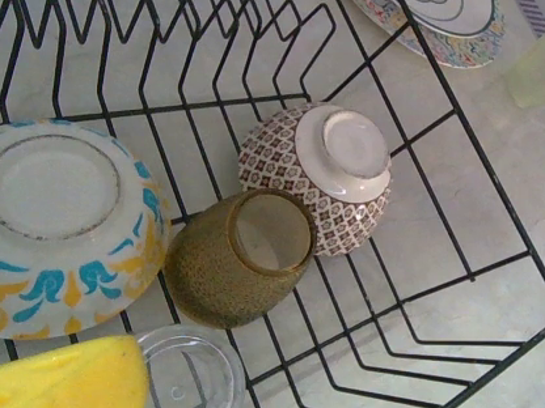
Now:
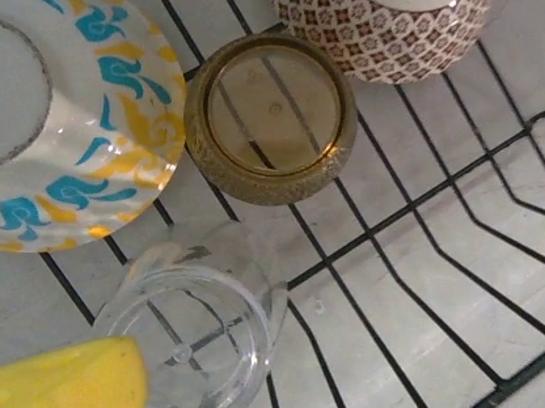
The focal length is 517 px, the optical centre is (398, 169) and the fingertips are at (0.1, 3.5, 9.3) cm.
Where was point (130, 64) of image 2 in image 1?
[155, 198]
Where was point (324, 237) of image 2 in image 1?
[249, 364]
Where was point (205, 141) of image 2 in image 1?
[225, 243]
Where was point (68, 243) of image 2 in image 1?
[44, 330]
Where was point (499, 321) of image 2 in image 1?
out of view
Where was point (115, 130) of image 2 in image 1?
[139, 237]
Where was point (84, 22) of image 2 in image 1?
[138, 165]
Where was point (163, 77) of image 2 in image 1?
[163, 216]
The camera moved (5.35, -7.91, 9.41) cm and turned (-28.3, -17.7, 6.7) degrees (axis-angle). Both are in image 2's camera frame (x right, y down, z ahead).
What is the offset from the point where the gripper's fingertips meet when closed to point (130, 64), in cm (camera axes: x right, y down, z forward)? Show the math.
In image 1: (155, 198)
Lens distortion: small
With the camera's turn undone = (155, 198) rotated by (28.3, 17.7, -6.7) degrees = (310, -44)
Disparity in x = 310 - 130 = 180 px
Pixels from centre = 310 - 398 = -88 px
Depth = (focal length · move right - pixels from centre · move ahead) / disparity = (517 · 5.35 - (-88) · 9.41) / 180 = (2765.95 - (-828.08)) / 180 = 3594.03 / 180 = 20.0 cm
Right of the camera = (x - centre x) · depth / focal length = (130 - 398) · 20.0 / 517 = -10.4 cm
Down from the camera = (y - centre y) · depth / focal length = (64 - 169) · 20.0 / 517 = -4.1 cm
From the fingertips = (right, down, depth) - fingertips = (-10.4, -4.1, 20.0) - (0.1, 3.5, 9.3) = (-10.5, -7.6, 10.7) cm
If I closed now, would that point be between the fingertips? no
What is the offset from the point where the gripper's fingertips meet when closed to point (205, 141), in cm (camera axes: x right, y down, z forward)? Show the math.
In image 1: (225, 243)
Lens distortion: small
With the camera's turn undone = (225, 243) rotated by (28.3, 17.7, -6.7) degrees = (384, -9)
Disparity in x = 384 - 205 = 179 px
Pixels from centre = 384 - 398 = -14 px
Depth = (focal length · move right - pixels from centre · move ahead) / disparity = (517 · 5.35 - (-14) · 9.41) / 179 = (2765.95 - (-131.74)) / 179 = 2897.69 / 179 = 16.2 cm
Right of the camera = (x - centre x) · depth / focal length = (205 - 398) · 16.2 / 517 = -6.0 cm
Down from the camera = (y - centre y) · depth / focal length = (141 - 169) · 16.2 / 517 = -0.9 cm
From the fingertips = (right, down, depth) - fingertips = (-6.0, -0.9, 16.2) - (0.1, 3.5, 9.3) = (-6.1, -4.4, 6.9) cm
If I closed now, would that point be between the fingertips? no
